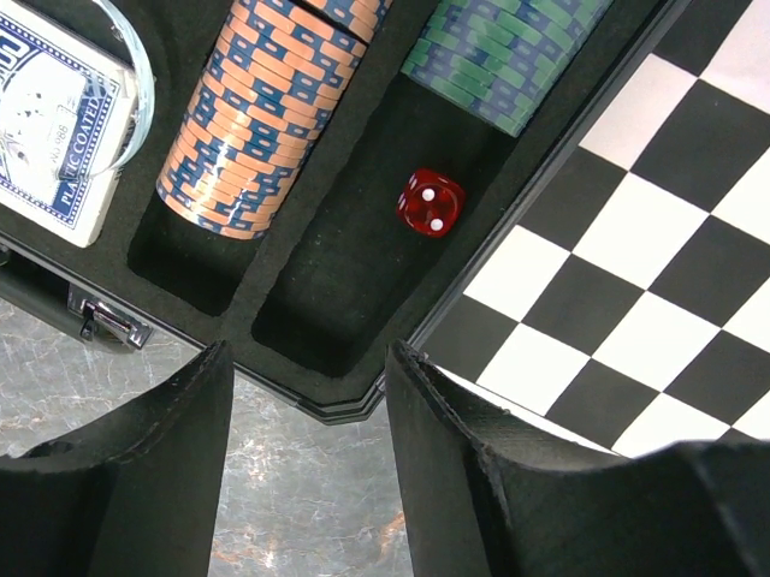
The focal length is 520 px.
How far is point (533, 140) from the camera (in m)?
0.15
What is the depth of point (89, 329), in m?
0.24
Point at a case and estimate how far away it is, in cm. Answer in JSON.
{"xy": [343, 285], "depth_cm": 20.7}
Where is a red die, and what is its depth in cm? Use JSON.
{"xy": [431, 201], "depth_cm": 17.3}
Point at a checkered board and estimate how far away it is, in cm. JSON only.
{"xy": [633, 327], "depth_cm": 22.5}
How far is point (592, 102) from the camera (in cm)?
14.8
